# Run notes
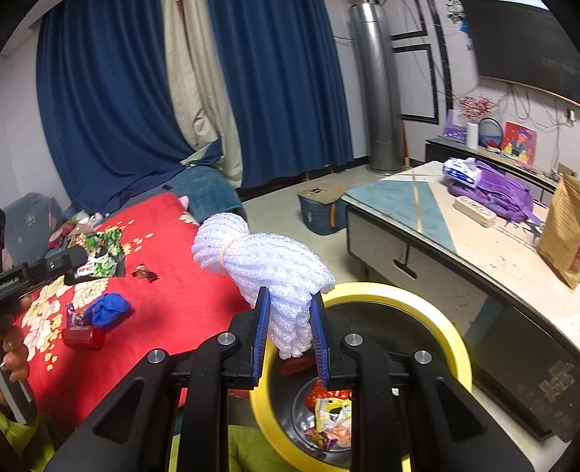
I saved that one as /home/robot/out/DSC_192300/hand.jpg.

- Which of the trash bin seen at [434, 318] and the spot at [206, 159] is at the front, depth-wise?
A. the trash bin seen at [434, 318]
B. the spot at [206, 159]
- A. the trash bin seen at [434, 318]
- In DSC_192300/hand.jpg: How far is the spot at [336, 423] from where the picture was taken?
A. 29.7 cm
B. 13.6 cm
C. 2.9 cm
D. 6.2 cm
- A. 29.7 cm
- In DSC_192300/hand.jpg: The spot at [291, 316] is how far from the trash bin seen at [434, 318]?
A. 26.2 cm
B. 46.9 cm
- A. 26.2 cm
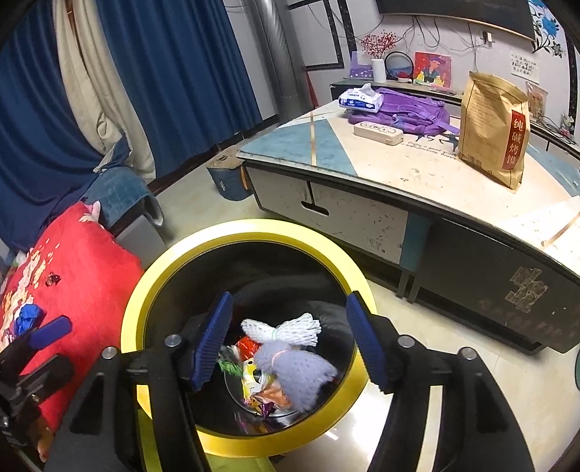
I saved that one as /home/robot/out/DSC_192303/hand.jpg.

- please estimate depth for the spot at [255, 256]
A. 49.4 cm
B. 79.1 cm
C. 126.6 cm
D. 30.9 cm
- D. 30.9 cm
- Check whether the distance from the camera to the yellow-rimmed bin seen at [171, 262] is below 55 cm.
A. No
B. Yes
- B. Yes
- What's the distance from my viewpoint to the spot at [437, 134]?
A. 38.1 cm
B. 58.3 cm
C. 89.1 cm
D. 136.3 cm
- B. 58.3 cm
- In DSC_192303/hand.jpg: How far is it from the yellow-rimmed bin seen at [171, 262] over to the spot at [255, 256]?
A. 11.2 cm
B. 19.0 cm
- A. 11.2 cm
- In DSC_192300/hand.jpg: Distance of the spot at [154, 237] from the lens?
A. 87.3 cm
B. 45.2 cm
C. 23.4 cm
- B. 45.2 cm
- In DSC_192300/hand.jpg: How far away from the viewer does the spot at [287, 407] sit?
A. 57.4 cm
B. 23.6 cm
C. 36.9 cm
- C. 36.9 cm
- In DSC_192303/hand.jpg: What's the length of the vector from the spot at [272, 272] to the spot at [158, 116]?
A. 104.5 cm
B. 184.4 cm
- B. 184.4 cm
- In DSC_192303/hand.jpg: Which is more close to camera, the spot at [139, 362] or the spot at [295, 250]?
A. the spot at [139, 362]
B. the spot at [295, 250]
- A. the spot at [139, 362]
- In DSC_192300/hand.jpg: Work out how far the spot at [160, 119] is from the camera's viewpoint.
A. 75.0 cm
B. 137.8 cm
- B. 137.8 cm
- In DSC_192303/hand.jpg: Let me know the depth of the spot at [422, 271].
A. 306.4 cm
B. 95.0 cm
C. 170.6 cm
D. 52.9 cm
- D. 52.9 cm
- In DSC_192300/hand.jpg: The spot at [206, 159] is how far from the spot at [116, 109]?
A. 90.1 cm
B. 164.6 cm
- A. 90.1 cm
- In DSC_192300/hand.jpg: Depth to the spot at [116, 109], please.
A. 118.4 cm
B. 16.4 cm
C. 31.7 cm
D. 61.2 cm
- A. 118.4 cm
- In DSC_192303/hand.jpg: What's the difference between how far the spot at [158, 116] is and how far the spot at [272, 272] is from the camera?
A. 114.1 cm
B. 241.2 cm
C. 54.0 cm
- A. 114.1 cm
